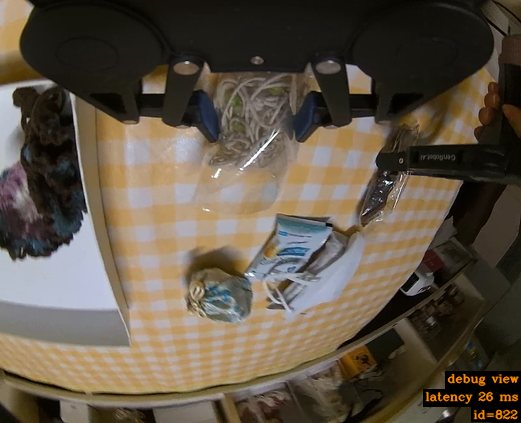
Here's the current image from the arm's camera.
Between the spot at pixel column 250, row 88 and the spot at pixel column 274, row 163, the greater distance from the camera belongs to the spot at pixel column 274, row 163.
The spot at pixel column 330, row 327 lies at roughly 45 centimetres from the camera.
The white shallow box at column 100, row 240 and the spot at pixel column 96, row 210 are 2 centimetres apart.
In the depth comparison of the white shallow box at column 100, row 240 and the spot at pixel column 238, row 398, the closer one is the white shallow box at column 100, row 240.
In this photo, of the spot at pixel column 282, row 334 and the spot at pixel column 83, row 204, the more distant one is the spot at pixel column 282, row 334.
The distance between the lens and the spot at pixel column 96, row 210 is 14 centimetres.
